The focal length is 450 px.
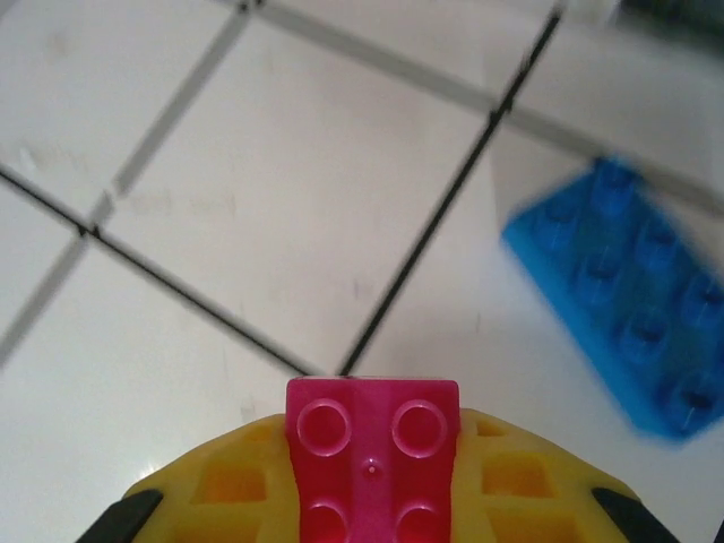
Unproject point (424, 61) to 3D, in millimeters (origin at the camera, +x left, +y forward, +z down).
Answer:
(-21, 147, -71)

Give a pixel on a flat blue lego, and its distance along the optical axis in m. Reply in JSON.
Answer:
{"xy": [634, 351], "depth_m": 0.100}

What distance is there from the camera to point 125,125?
15.7 cm

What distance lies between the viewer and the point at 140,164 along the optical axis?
0.153 m

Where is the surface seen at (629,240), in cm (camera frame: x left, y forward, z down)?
(-6.4, 10.6, -0.9)

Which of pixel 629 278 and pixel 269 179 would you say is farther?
pixel 269 179

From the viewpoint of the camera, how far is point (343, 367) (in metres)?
0.128

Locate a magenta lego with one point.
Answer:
[372, 434]

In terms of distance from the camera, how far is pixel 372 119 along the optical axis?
0.144 metres

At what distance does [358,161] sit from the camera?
5.59 inches

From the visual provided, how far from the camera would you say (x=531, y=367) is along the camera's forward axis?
0.121 m

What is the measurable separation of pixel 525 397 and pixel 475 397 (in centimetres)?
1.3

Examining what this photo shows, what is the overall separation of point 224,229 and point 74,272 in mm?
54

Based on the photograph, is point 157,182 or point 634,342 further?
point 157,182

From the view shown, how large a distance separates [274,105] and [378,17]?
0.155 feet

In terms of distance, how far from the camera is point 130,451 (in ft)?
0.429

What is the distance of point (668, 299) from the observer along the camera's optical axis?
0.102 meters

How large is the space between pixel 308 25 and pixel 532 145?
0.290 ft

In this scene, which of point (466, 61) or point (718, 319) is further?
point (466, 61)
